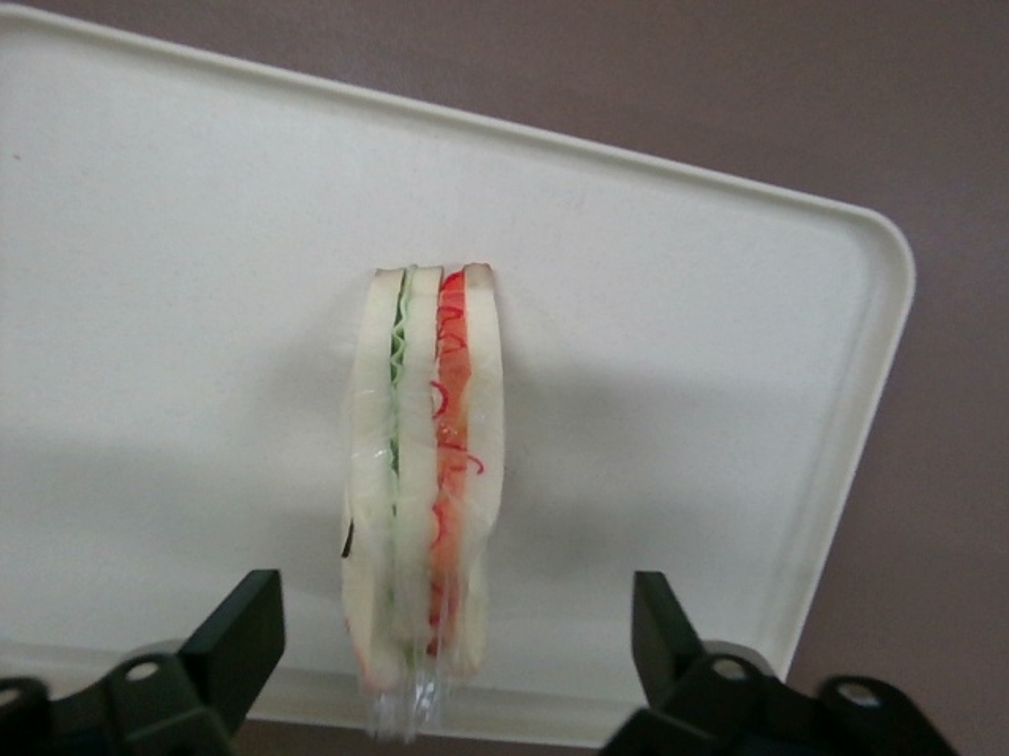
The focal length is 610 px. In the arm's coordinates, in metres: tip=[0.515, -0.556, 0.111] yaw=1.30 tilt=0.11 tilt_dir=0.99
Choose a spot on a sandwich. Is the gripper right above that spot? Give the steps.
Sandwich: pixel (424, 504)
Spot straight below the gripper: (462, 562)
Gap right in the image ≈ -0.010 m
Gap up in the image ≈ 0.014 m
Image right, in the arm's axes = (cos(yaw), sin(yaw)) = (cos(1.30), sin(1.30)) = (0.267, 0.964)
Image up, in the arm's axes = (-sin(yaw), cos(yaw)) = (-0.964, 0.267)
Move = gap right · image right + gap up · image up = -0.010 · (0.267, 0.964) + 0.014 · (-0.964, 0.267) = (-0.016, -0.006) m
New position = tip + move = (0.515, -0.556) + (-0.016, -0.006) = (0.499, -0.562) m
Length of the move = √((-0.016)² + (-0.006)²) = 0.017 m
Lined up (within 0.02 m)? 0.017 < 0.02, so yes
